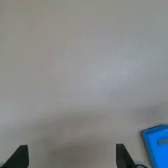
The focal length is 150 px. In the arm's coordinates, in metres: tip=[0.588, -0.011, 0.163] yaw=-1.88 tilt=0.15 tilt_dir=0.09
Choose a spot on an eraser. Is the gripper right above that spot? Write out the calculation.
Eraser: at (165, 147)
Where the gripper would land: (82, 120)
Gap right in the picture ≈ 0.156 m
Gap up in the picture ≈ -0.045 m
Picture right, in the arm's axes = (cos(yaw), sin(yaw)) = (cos(-1.88), sin(-1.88)) = (-0.304, -0.953)
Picture up, in the arm's axes = (-sin(yaw), cos(yaw)) = (0.953, -0.304)
Move = gap right × picture right + gap up × picture up = 0.156 × (-0.304, -0.953) + (-0.045) × (0.953, -0.304) = (-0.090, -0.135) m
New position = tip + move = (0.588, -0.011) + (-0.090, -0.135) = (0.498, -0.146) m
Length of the move = √((-0.090)² + (-0.135)²) = 0.162 m
Lined up (within 0.02 m)? 0.162 ≥ 0.02, so no
